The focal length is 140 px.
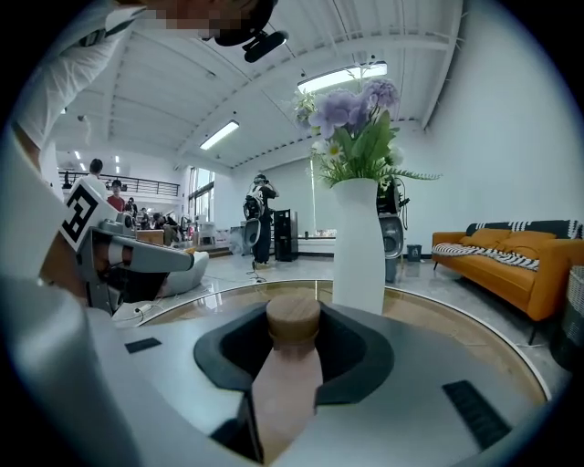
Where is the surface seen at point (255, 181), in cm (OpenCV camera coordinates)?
(-70.7, -96.8, 240.8)

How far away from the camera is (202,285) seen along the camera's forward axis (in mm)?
1544

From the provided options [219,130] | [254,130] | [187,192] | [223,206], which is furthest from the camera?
[187,192]

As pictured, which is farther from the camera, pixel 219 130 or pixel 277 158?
pixel 277 158

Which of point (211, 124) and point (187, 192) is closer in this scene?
point (211, 124)

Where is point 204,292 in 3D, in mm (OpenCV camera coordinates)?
(-1008, 667, 1328)

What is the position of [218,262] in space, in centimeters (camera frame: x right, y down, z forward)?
(-178.1, 68.2, 297.5)

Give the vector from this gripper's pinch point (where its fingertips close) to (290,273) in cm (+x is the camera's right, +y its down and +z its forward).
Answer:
(-4.9, 58.1, 202.9)

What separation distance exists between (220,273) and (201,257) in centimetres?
81.9

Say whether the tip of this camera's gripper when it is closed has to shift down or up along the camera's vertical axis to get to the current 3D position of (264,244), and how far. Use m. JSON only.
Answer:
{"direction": "down", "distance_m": 0.154}

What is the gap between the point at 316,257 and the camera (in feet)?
10.71

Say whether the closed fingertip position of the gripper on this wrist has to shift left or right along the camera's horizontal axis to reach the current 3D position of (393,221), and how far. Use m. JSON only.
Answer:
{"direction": "right", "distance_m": 1.000}

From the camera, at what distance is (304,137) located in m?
3.13

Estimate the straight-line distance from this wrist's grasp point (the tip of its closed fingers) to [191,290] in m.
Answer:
1.83

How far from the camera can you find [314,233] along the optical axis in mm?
3612

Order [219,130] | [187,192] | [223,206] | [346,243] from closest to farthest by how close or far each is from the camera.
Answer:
[346,243], [219,130], [223,206], [187,192]

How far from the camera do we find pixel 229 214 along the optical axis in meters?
4.72

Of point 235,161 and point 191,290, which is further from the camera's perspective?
point 235,161

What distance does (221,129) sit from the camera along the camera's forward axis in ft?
6.95

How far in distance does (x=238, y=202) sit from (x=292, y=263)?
303.8 centimetres

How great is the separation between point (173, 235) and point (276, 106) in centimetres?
409.8

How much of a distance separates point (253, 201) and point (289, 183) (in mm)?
1798

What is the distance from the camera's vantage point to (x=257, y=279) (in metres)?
1.86

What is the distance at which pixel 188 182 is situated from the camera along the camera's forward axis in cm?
642.3

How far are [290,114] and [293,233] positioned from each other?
2560 mm

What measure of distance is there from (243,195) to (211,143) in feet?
6.74

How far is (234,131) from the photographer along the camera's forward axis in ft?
8.83
